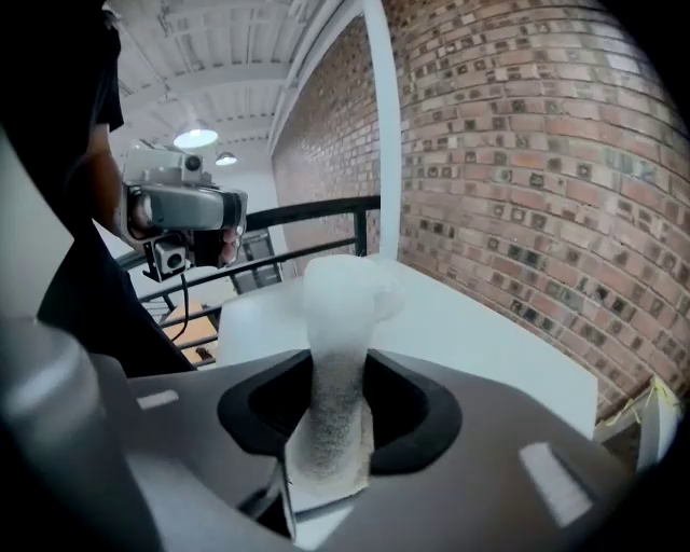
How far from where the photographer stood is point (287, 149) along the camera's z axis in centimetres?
228.2

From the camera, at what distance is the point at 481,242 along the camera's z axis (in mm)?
498

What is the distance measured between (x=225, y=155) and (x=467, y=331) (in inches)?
163.03

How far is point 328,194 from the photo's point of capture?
5.096 ft

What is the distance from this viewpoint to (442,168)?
540 millimetres

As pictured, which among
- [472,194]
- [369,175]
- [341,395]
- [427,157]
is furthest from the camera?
[369,175]

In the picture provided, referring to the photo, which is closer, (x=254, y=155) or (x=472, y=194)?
(x=472, y=194)

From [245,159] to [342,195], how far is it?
358.5 cm

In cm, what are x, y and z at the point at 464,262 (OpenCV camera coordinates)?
(49.1, -3.3, 58.4)

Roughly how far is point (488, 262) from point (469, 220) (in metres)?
0.175

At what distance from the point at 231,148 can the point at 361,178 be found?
4.013m

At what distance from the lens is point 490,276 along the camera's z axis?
495mm

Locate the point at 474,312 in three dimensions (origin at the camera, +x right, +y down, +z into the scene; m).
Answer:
(0.310, 0.100, 0.322)

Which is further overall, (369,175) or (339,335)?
(369,175)

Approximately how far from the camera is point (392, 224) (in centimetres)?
71.7

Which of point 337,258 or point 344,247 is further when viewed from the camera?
point 344,247

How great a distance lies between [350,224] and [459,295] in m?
1.128

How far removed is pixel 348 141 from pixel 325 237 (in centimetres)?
111.3

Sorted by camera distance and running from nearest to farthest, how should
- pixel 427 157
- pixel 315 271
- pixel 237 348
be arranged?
pixel 315 271 < pixel 237 348 < pixel 427 157

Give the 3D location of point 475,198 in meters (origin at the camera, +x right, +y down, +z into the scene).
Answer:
(0.475, -0.261, 0.468)

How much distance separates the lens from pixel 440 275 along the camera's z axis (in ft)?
2.330

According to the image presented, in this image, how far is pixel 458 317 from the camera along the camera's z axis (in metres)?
0.316

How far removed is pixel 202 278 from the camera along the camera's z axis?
567 mm
